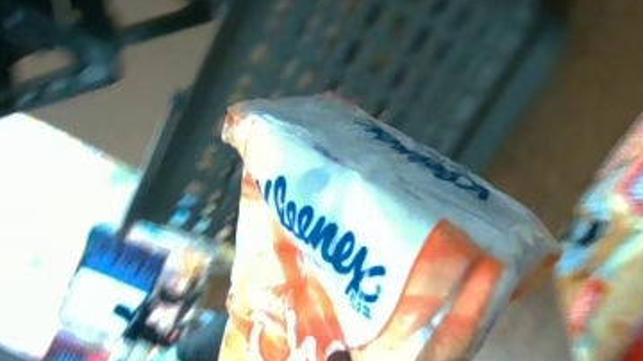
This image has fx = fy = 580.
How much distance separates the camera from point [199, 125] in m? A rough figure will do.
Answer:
0.53 metres
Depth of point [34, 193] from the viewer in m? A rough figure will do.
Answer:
2.63 metres
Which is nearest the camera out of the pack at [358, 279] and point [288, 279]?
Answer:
the pack at [358, 279]
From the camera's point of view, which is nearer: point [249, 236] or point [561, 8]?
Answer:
point [249, 236]
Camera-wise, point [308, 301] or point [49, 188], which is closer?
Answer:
point [308, 301]
